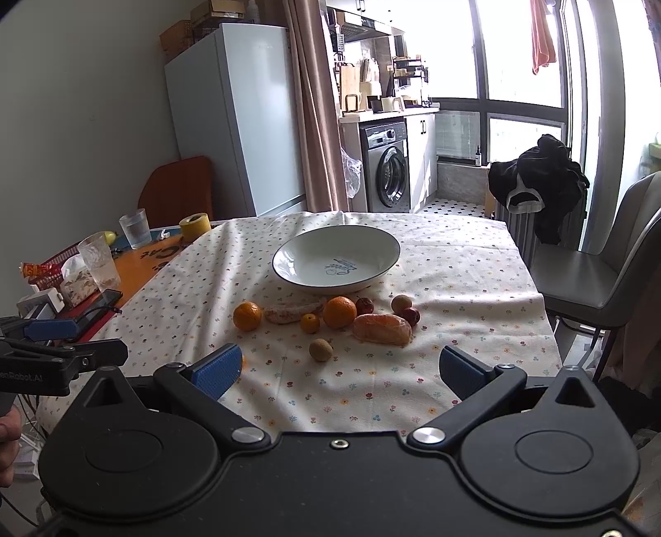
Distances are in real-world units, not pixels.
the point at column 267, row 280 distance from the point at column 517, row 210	1.106 metres
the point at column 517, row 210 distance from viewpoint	1.127 metres
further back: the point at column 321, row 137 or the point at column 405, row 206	the point at column 405, row 206
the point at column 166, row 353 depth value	0.373 metres
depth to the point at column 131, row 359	0.362 metres
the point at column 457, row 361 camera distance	0.112 metres
